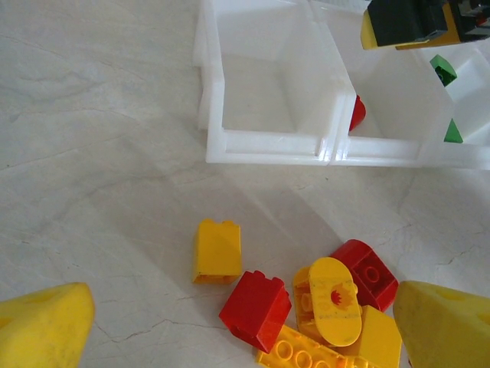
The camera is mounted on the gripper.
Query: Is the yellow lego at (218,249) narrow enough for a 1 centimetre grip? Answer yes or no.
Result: No
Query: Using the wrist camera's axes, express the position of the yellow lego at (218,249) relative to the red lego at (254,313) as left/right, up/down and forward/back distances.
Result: 2.5 centimetres left; 3.8 centimetres up; 2.1 centimetres forward
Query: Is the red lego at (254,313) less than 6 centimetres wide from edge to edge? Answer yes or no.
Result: Yes
